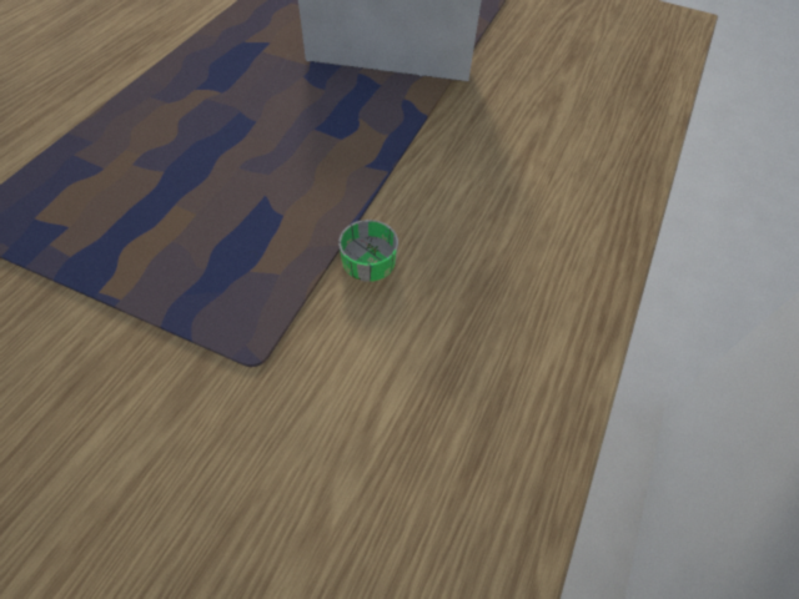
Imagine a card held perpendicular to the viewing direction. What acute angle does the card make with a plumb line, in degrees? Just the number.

56

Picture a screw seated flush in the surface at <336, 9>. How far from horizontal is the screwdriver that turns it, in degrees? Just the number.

0

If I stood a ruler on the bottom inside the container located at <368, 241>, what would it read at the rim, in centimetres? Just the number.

1.2

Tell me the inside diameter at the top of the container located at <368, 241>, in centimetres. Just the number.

3.1

